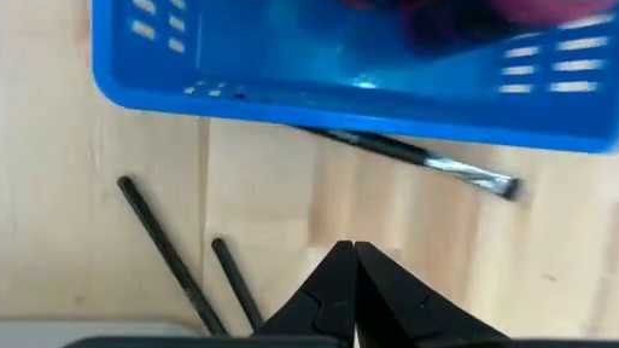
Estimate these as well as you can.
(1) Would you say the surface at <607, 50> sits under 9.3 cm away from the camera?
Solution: No
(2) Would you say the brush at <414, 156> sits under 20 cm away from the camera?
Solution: Yes
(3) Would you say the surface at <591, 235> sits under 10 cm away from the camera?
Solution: No
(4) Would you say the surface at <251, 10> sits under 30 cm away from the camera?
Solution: Yes
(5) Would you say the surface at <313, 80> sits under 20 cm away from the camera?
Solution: Yes
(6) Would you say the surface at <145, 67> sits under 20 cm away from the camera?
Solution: Yes
